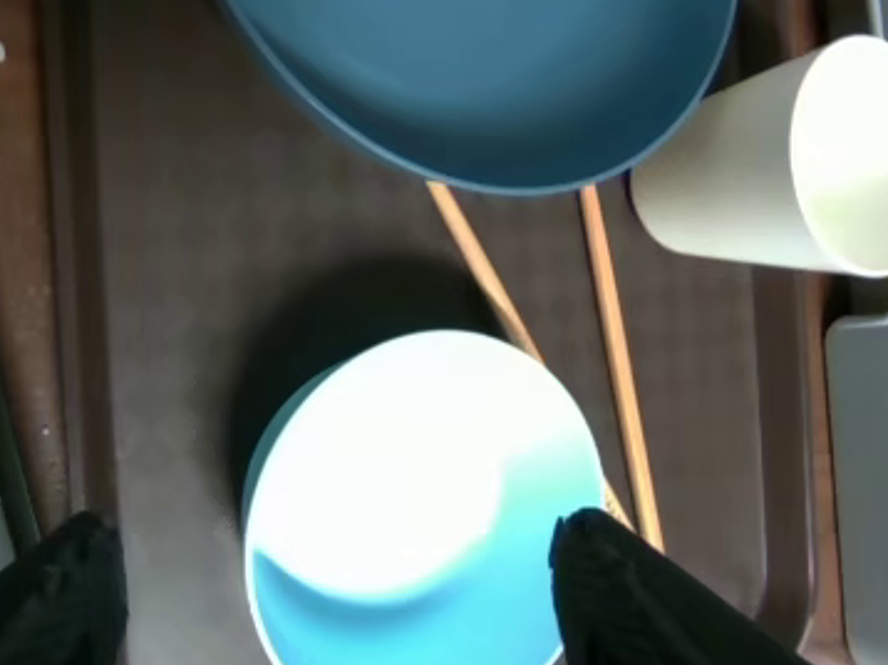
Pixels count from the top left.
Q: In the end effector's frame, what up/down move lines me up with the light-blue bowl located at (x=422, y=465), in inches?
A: Down 4.5 inches
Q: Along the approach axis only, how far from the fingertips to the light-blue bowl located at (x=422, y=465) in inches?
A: 6.0 inches
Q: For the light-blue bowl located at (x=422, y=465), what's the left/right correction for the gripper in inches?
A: Right 1.2 inches
